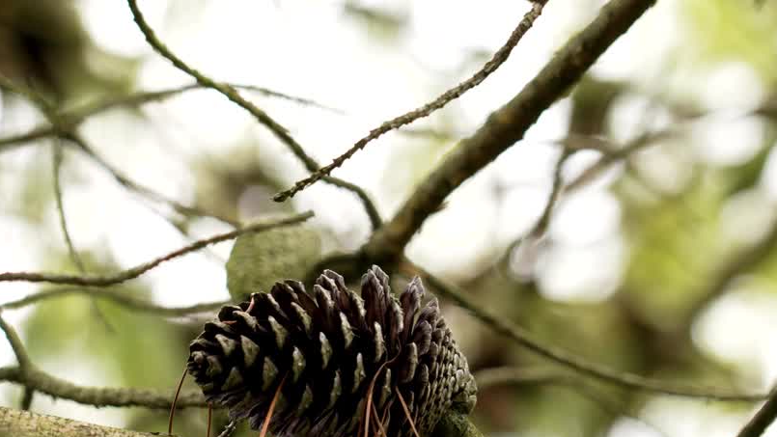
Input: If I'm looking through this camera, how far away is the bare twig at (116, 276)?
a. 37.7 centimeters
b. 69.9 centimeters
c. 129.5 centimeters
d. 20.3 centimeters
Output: a
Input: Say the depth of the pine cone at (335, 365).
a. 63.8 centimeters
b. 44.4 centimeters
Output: b
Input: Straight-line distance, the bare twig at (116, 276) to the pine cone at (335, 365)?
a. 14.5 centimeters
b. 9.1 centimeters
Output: b
